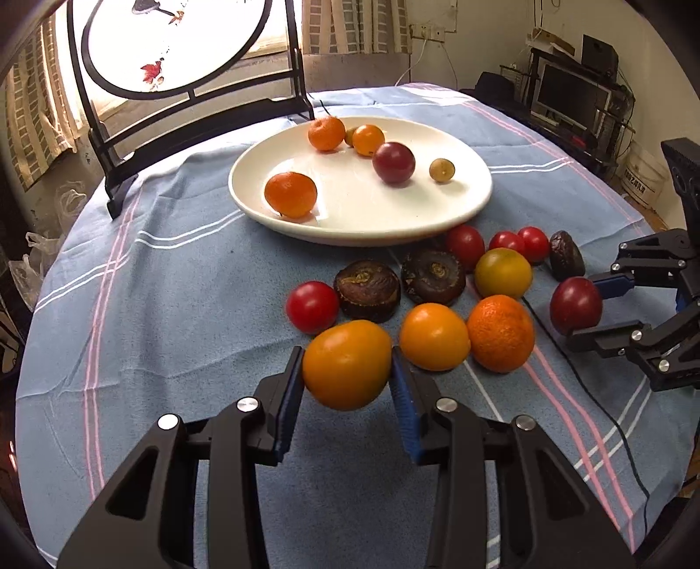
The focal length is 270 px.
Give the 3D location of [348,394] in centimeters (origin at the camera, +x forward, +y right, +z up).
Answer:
(9.7, 0.1, -4.0)

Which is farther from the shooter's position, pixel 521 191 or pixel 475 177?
pixel 521 191

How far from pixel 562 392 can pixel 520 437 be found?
4.23 inches

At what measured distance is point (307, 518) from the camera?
9.1cm

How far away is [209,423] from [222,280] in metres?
0.131

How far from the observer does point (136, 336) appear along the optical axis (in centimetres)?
14.6

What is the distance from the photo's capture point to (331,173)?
0.263 meters

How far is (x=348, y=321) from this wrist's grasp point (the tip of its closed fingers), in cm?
3.3

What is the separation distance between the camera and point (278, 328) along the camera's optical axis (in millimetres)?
159

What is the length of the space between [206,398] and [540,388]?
0.198 metres

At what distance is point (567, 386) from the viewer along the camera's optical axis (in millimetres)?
120

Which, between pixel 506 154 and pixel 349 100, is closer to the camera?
pixel 506 154

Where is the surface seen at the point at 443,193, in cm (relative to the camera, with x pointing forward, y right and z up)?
(23.5, 9.3, 9.0)

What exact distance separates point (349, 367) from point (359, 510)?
0.242ft

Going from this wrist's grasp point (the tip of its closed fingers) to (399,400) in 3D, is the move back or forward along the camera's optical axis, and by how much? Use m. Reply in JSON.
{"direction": "back", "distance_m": 0.038}

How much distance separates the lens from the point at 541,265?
7.25 inches

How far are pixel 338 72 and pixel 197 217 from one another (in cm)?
102.7

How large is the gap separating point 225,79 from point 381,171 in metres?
0.978

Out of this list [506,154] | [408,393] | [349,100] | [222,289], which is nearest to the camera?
[408,393]

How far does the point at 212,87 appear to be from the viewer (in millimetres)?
719

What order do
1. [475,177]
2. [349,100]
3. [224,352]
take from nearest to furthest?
[224,352], [475,177], [349,100]

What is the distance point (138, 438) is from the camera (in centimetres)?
10.7

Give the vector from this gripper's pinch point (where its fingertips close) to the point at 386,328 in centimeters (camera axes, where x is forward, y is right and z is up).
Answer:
(2.8, 2.4, 1.1)

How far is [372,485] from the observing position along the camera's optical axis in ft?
0.334

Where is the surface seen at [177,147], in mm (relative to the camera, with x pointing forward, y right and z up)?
(322, -267, 223)

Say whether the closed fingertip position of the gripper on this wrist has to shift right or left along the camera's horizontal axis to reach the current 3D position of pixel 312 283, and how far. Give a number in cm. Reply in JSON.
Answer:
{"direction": "left", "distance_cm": 1.9}
